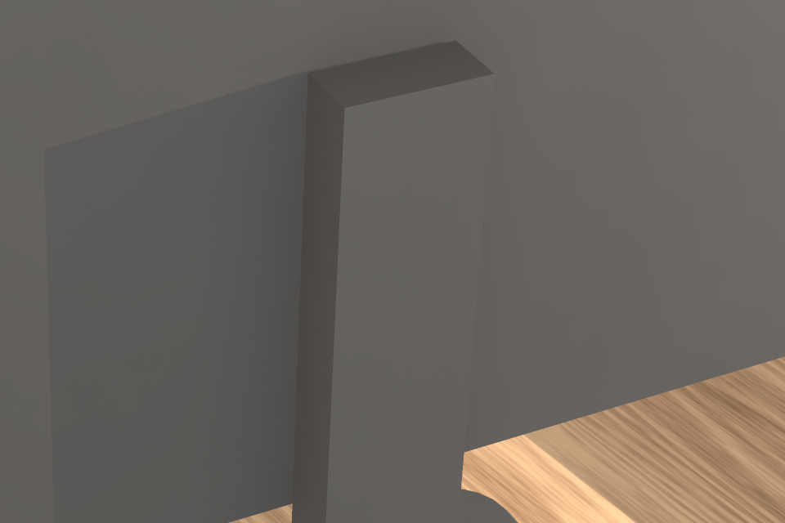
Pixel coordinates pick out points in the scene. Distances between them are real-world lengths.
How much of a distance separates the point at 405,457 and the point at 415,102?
144mm

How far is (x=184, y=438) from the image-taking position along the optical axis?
894mm

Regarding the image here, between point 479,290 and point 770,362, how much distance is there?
31.6 centimetres

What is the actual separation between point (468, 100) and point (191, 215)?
9.7 cm

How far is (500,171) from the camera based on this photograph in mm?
904

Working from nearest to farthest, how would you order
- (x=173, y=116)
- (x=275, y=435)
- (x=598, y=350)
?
1. (x=173, y=116)
2. (x=275, y=435)
3. (x=598, y=350)

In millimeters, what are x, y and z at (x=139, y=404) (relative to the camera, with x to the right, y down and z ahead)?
(-85, 48, 876)

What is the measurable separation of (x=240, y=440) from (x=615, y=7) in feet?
0.648

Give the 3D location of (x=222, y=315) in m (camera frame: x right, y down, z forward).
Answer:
(-0.057, 0.018, 0.874)

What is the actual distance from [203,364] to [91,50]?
0.441 ft

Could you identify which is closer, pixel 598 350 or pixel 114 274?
pixel 114 274

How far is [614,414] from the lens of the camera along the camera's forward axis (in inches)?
45.93

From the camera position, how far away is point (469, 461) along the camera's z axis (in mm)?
1132

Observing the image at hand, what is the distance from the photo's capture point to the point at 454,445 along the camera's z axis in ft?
3.027

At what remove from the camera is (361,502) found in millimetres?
914

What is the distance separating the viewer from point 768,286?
1.004 metres

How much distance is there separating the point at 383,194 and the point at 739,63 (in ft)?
0.533

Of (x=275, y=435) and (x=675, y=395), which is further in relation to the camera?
(x=675, y=395)

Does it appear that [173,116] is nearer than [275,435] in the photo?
Yes

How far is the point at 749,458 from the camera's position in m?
1.144

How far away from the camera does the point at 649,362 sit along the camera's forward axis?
0.992m

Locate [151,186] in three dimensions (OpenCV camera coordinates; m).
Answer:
(-0.077, -0.024, 0.832)

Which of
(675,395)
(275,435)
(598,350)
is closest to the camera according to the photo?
(275,435)
